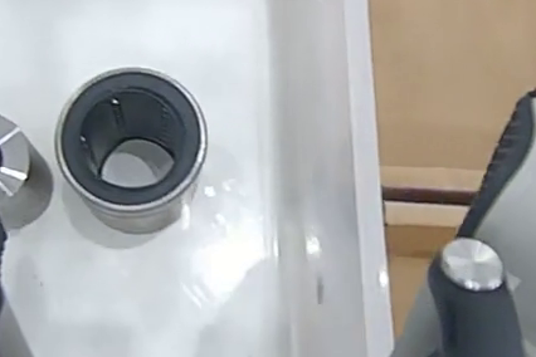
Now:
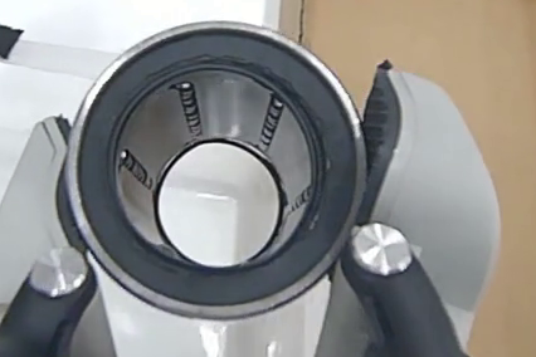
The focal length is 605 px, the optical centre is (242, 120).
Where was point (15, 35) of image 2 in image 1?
out of view
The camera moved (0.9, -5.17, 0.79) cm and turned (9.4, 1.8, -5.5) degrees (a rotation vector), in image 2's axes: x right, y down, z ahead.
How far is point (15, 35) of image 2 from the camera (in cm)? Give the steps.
Match in image 1: out of view, so can't triangulate
Depth by eye ≈ 20.9 cm
